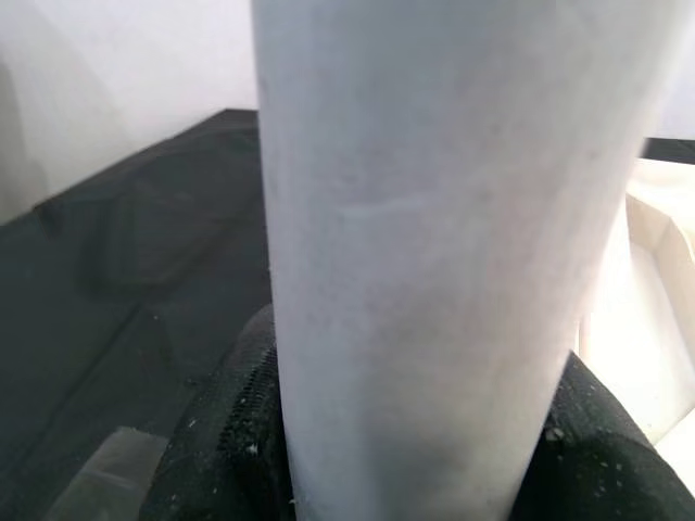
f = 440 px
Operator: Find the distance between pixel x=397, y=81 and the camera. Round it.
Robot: I'd say 2 inches.
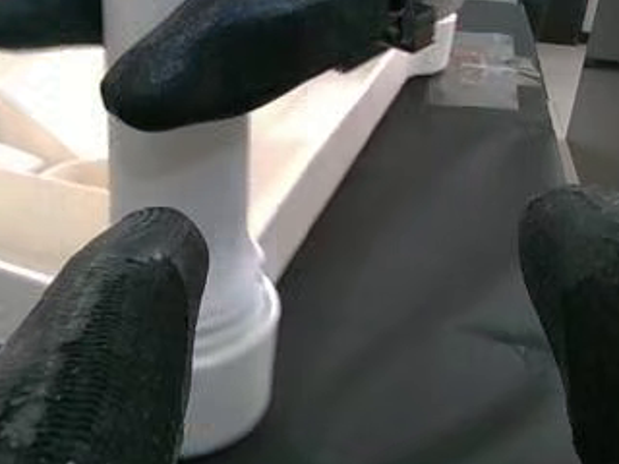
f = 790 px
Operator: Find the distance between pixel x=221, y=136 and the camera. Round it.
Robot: I'd say 8 inches.
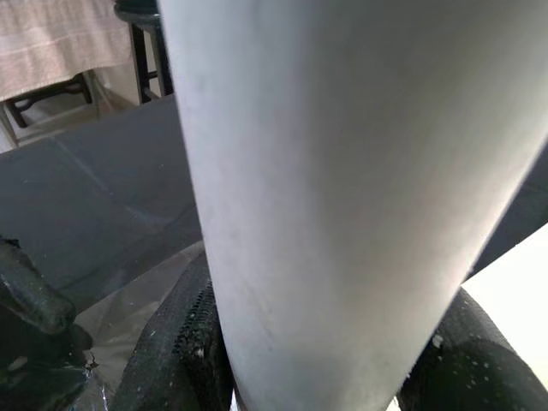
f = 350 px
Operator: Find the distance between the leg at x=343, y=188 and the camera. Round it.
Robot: I'd say 2 inches.
